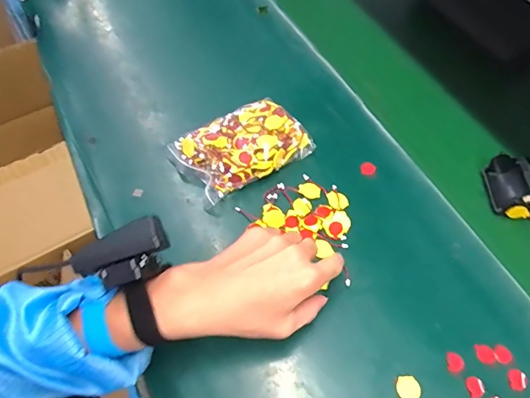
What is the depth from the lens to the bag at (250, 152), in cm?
49.6
